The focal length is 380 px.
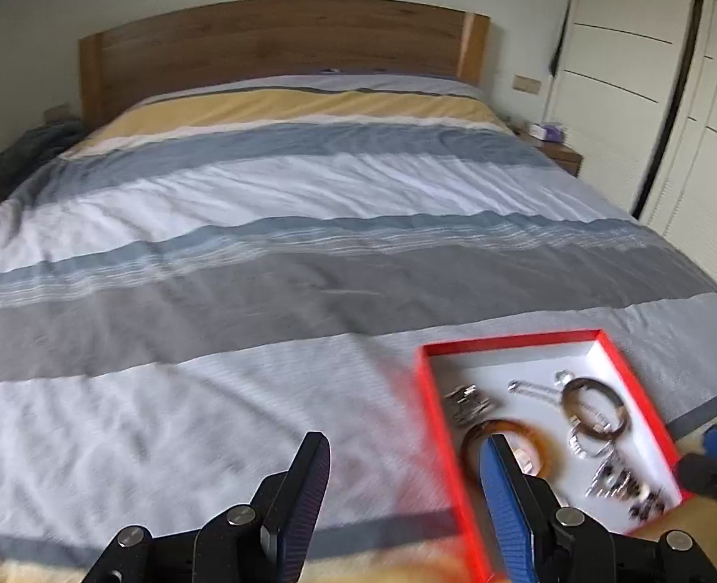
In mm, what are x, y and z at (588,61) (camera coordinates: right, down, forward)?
(1096, -1227, 1432)

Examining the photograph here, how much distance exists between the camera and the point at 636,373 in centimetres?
34.3

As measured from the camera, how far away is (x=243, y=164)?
0.788 m

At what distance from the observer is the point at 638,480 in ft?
0.779

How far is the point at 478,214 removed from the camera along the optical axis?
0.633 meters

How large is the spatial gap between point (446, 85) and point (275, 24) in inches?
30.59

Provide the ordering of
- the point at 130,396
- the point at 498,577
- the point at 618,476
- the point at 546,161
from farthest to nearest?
the point at 546,161 → the point at 130,396 → the point at 618,476 → the point at 498,577

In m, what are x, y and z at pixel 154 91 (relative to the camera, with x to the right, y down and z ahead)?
(-0.920, -0.905, 1.362)

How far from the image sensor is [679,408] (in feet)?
0.994

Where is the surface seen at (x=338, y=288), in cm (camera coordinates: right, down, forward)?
(-2.3, -0.4, 44.0)

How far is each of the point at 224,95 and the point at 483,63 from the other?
1191mm

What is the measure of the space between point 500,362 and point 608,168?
1.649 metres

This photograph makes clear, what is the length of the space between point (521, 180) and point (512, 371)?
650 millimetres

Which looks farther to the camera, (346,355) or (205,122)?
(205,122)

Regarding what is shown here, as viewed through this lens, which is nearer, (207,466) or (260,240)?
(207,466)

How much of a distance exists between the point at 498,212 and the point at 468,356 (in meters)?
0.394

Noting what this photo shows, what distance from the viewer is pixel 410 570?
0.201 meters

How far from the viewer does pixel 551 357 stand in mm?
363

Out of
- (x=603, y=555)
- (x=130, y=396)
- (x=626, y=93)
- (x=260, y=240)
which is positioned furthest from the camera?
(x=626, y=93)

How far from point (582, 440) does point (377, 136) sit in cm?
92.8

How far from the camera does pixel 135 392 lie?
1.023 feet

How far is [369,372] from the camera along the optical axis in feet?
1.123
